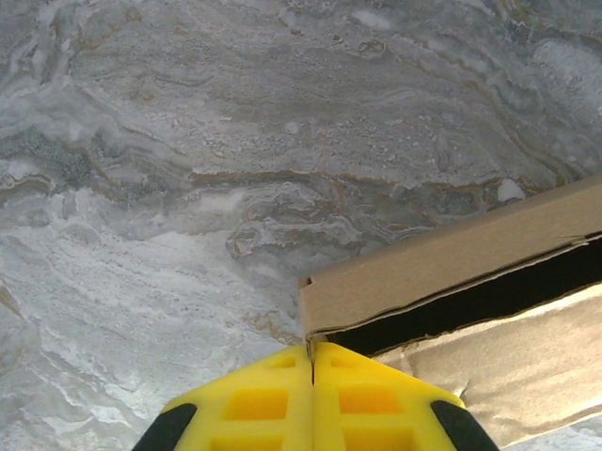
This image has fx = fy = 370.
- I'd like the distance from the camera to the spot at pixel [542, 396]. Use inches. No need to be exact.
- approx. 5 inches
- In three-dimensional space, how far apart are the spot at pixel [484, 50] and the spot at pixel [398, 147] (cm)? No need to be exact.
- approx. 11 centimetres
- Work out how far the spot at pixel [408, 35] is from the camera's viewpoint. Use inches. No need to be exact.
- approx. 12 inches
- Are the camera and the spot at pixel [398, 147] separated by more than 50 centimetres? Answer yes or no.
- no
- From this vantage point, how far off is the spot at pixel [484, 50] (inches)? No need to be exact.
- approx. 12 inches
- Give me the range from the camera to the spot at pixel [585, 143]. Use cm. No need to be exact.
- approx. 29 centimetres
